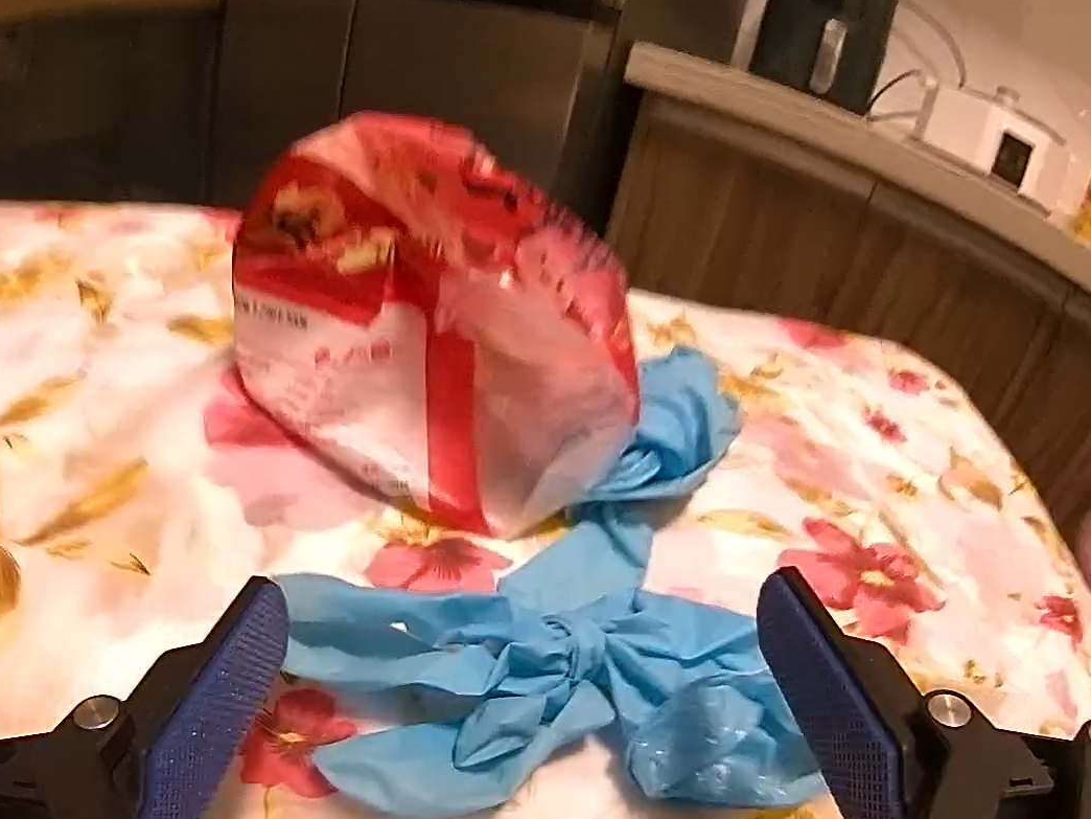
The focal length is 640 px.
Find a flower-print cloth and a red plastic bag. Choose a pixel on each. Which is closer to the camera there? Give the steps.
Flower-print cloth: pixel (5, 475), depth ~ 14.7 cm
Red plastic bag: pixel (428, 323), depth ~ 18.3 cm
Comparison: 14.7 < 18.3
Closer to the camera: flower-print cloth
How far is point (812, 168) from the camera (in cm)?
67.5
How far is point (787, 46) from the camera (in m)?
0.841
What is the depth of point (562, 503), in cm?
18.8
